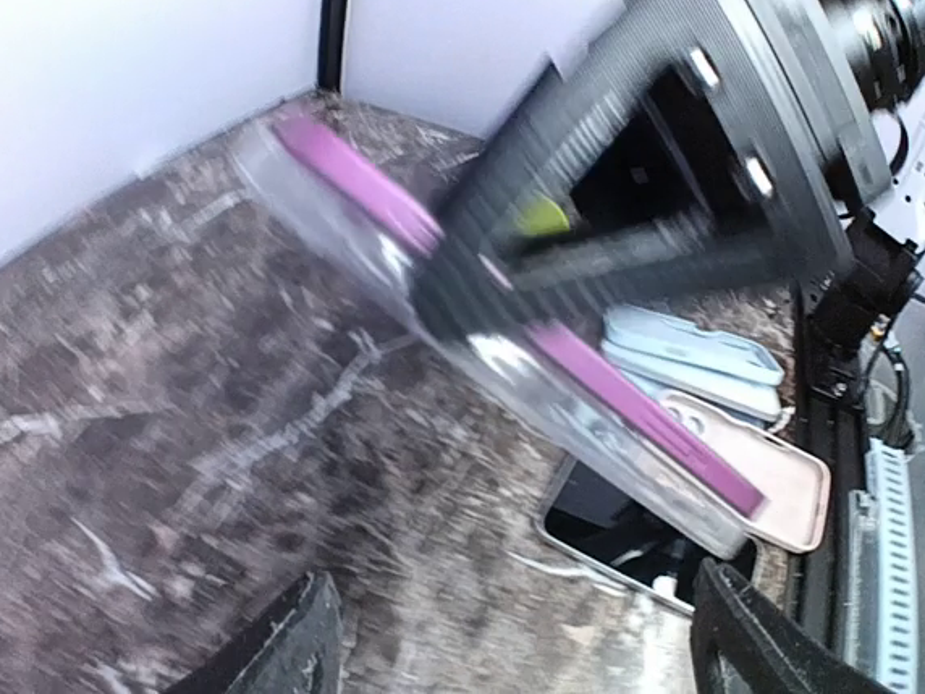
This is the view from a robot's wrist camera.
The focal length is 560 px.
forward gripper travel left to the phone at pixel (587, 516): 0.18 m.
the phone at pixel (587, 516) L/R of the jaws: Right.
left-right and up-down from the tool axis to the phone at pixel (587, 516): Right by 0.05 m / down by 0.16 m.
